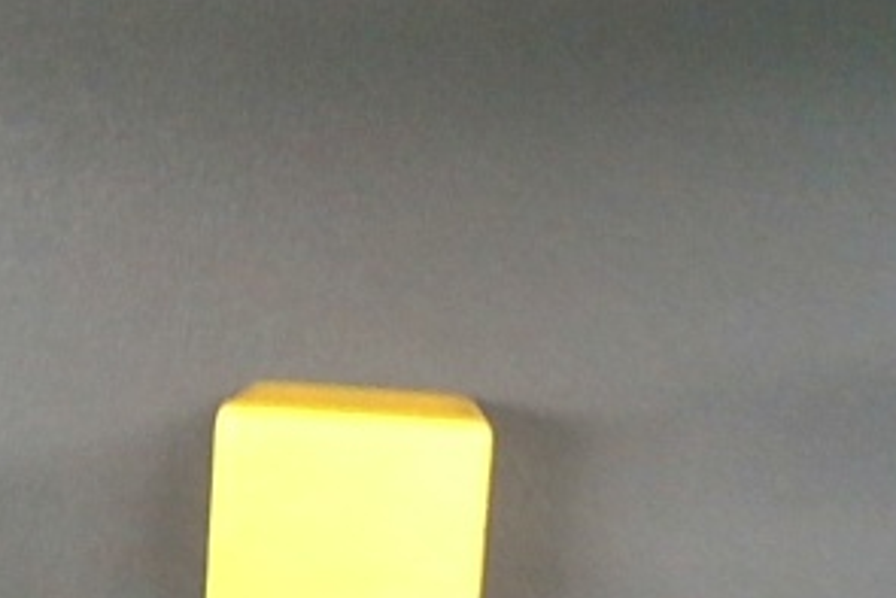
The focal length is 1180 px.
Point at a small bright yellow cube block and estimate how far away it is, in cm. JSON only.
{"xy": [353, 490], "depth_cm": 21.2}
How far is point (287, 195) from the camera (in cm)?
25.6
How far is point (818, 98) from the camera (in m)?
0.251
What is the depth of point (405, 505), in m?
0.212
